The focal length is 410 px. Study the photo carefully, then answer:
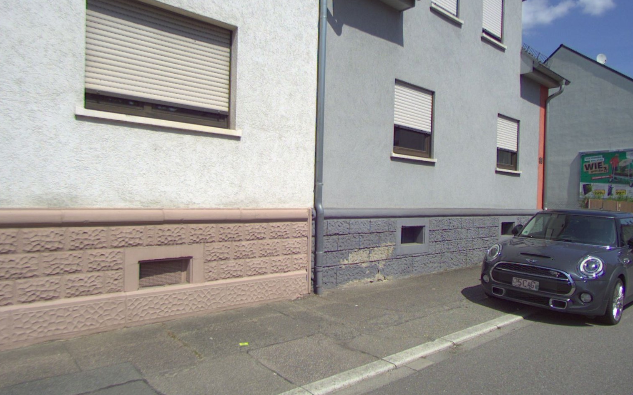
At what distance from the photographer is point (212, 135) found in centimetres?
510

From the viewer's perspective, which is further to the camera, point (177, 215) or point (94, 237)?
point (177, 215)

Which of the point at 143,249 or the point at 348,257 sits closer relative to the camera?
the point at 143,249

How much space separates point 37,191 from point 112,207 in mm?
686

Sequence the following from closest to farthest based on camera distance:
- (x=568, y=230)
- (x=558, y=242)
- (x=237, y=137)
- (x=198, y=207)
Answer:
1. (x=198, y=207)
2. (x=237, y=137)
3. (x=558, y=242)
4. (x=568, y=230)

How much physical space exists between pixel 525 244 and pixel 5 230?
6.34m

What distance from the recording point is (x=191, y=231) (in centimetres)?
488

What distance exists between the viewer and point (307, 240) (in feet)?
19.9

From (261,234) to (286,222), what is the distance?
0.44 meters

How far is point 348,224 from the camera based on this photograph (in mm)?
6623

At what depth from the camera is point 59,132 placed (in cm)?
401

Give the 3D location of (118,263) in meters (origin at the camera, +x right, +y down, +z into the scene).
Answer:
(-2.11, 0.68, 4.33)

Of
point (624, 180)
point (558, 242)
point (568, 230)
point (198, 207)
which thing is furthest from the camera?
point (624, 180)

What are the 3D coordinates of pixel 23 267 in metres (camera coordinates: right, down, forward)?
(-2.73, 0.62, 3.77)

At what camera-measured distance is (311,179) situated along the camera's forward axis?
617 cm

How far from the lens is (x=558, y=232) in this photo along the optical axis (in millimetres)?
7634

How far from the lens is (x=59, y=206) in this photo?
3991 millimetres

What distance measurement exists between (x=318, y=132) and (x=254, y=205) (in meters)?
1.52

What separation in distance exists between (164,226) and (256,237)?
1.27 m

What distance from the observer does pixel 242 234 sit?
5.32m

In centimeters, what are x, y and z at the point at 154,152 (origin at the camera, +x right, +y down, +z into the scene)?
(-184, -49, 463)

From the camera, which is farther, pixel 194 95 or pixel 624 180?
pixel 624 180

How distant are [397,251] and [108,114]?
515 centimetres
